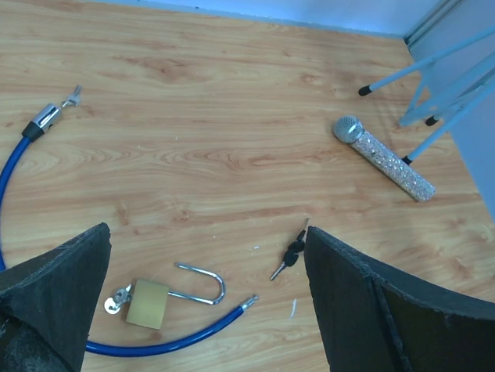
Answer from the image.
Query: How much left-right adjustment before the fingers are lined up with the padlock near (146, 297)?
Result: left: 8.0 centimetres
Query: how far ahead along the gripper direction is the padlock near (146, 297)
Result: approximately 8.7 centimetres
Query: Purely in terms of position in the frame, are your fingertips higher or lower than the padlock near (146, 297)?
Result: higher
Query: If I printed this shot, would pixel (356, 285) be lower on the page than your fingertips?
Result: yes
